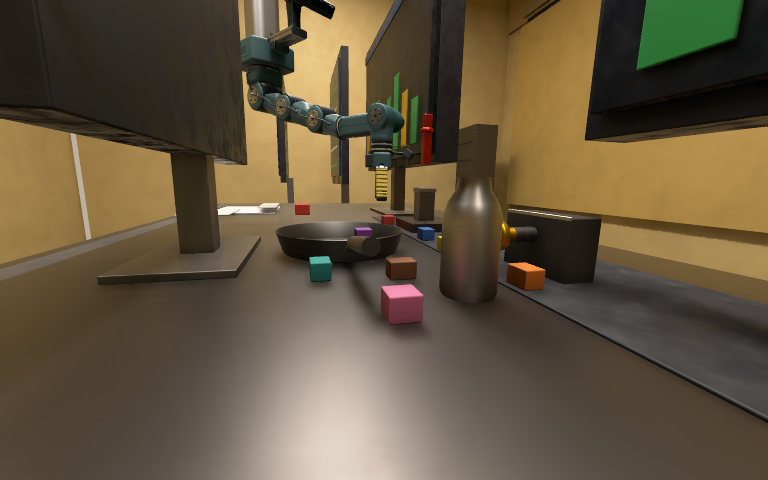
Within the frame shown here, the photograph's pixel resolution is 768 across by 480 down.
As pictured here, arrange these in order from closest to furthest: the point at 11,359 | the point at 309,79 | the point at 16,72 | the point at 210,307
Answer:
the point at 16,72, the point at 11,359, the point at 210,307, the point at 309,79

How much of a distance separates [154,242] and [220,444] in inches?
25.68

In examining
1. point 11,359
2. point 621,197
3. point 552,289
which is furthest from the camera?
point 621,197

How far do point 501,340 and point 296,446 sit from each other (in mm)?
185

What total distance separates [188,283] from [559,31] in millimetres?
5247

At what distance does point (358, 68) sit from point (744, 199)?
449.3cm

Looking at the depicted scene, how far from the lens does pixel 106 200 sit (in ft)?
14.086

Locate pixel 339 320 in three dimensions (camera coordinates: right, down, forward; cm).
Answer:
(-4.3, 7.7, 31.0)

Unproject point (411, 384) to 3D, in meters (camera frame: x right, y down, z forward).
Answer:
(0.018, 0.096, 0.214)

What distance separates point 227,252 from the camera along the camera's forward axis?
53.7cm

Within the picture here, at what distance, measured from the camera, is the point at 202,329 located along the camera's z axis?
0.287 m

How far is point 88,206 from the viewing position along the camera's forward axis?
13.962ft

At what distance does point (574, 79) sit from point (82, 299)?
4890mm

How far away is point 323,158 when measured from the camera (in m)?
4.883

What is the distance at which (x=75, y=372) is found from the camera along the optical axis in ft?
0.725

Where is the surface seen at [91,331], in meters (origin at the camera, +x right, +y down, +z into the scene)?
(-0.254, 0.080, 0.280)

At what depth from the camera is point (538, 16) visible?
4480mm

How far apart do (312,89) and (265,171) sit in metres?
1.373

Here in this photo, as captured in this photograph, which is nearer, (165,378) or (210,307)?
(165,378)

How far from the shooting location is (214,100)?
54.6 cm

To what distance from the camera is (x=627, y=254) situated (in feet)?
2.062

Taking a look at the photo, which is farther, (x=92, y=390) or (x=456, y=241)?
(x=456, y=241)
